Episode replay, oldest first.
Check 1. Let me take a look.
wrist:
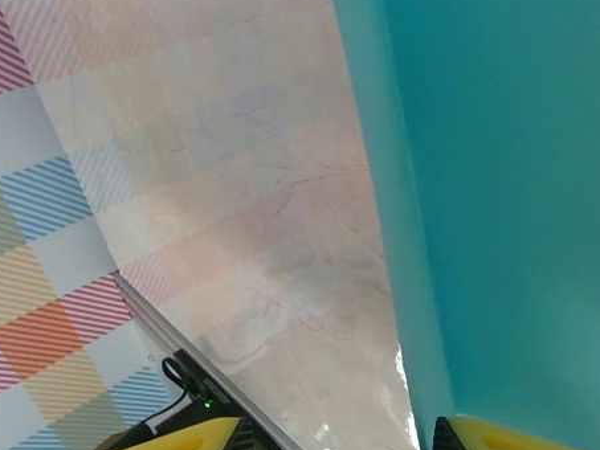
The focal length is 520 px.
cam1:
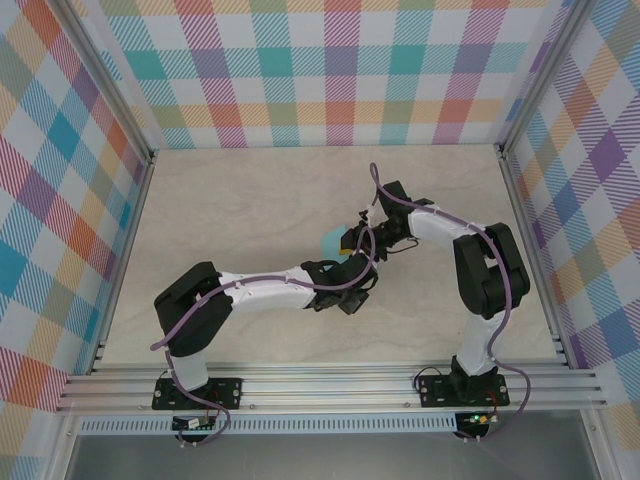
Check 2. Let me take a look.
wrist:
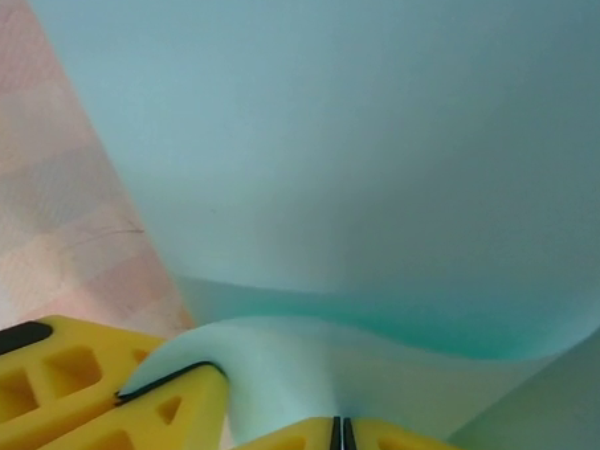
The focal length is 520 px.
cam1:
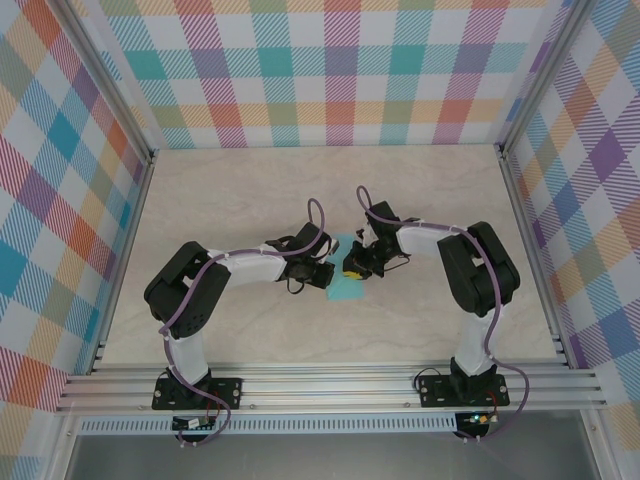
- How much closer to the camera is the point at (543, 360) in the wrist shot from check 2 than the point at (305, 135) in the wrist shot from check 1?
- 5.4 inches
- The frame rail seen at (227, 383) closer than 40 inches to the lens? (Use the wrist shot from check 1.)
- yep
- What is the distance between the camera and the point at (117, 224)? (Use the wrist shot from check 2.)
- about 5.3 inches
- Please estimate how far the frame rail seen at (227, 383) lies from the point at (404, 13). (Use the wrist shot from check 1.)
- about 16.5 inches
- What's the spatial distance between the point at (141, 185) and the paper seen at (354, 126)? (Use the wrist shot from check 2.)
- about 2.5 inches
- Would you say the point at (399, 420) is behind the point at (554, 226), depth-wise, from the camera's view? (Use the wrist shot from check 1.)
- yep
